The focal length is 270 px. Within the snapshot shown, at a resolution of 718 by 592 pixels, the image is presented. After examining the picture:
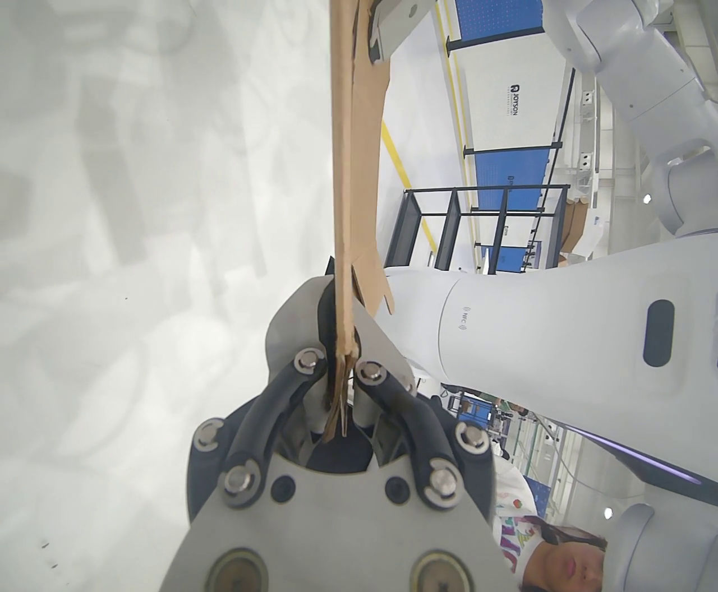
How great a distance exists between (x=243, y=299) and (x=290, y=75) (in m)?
0.264

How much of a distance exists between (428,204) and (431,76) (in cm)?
109.1

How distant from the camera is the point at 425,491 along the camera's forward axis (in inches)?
2.11

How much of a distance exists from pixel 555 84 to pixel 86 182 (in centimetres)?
375.0

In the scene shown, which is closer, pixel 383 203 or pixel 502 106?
pixel 383 203

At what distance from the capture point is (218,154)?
24.2 cm

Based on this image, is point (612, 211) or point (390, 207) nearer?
point (390, 207)

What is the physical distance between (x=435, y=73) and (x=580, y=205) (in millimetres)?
1755

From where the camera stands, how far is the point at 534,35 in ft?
6.991

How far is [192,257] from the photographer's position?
237 mm

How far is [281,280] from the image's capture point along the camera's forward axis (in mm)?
347

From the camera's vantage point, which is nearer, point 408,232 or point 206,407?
point 206,407

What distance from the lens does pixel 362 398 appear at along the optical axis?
8.6cm

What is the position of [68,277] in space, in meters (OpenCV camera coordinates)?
(-0.178, -0.015, 0.163)

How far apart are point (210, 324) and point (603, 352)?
16.53 inches

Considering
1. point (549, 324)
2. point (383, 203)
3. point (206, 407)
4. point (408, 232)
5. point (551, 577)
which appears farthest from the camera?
point (408, 232)

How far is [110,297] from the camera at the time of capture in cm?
18.7

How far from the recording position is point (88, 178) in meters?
0.164

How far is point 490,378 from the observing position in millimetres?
409

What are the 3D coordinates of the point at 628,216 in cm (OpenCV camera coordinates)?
(441.0, -129.8, 382.4)

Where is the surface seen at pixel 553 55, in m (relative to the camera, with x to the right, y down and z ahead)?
(1.914, -2.233, 2.199)

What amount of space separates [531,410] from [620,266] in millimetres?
222

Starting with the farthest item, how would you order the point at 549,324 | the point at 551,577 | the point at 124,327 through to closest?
the point at 551,577
the point at 549,324
the point at 124,327
